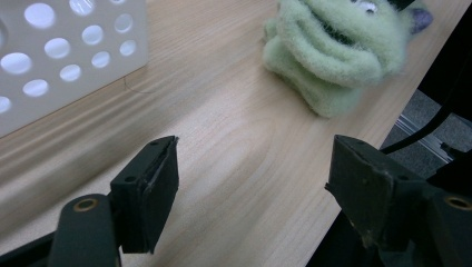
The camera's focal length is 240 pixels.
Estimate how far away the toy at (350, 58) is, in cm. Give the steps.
Physical span ≈ 8.0 cm
Endpoints: (263, 58), (404, 58)
Apparent span = 404 − 263 = 141 px
Depth = focal length × physical span ÷ apparent span = 240 × 8.0 ÷ 141 = 13.6 cm
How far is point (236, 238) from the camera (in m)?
0.114
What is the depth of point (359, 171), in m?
0.076
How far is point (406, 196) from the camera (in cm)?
6.2
